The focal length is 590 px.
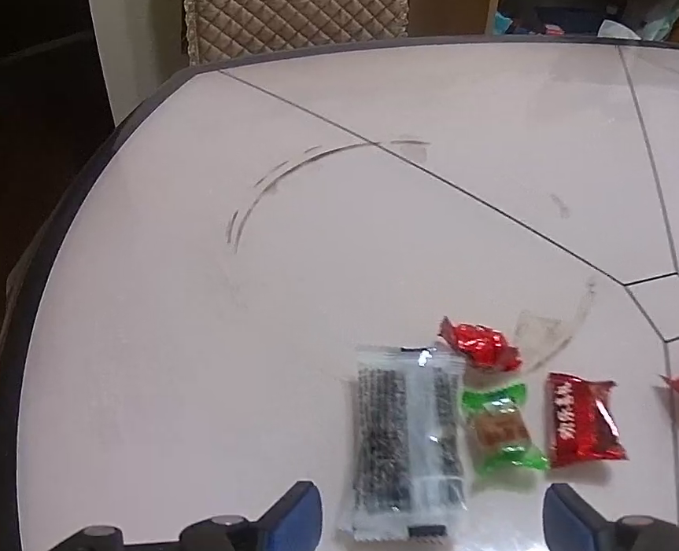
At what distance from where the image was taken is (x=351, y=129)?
0.432 m

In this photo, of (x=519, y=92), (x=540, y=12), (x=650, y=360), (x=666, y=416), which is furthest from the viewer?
(x=540, y=12)

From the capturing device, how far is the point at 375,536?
206mm

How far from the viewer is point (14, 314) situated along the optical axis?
0.313m

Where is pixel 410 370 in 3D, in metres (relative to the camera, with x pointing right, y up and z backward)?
(0.030, -0.041, -0.250)

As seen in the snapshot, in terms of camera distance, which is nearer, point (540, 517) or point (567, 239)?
point (540, 517)

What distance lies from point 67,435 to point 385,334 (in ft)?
0.551

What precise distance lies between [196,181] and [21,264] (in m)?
0.132

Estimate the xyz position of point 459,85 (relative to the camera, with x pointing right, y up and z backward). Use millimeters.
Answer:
(99, 167, -485)

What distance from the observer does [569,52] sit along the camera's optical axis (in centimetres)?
55.7

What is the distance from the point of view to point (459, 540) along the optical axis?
21.7 centimetres

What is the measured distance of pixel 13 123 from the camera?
77.09 inches

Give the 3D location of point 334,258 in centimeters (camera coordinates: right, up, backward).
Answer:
(-0.3, 1.0, -33.3)

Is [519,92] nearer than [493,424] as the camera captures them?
No

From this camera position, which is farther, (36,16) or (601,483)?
(36,16)

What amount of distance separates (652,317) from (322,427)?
196 millimetres

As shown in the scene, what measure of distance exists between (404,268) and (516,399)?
0.108 metres

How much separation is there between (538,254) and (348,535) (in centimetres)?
20.1

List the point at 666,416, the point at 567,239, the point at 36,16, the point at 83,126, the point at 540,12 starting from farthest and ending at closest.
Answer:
the point at 36,16 → the point at 83,126 → the point at 540,12 → the point at 567,239 → the point at 666,416

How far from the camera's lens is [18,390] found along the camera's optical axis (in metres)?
0.276

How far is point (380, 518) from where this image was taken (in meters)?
0.208

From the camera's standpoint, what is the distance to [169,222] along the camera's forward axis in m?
0.361

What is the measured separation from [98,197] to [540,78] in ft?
1.284
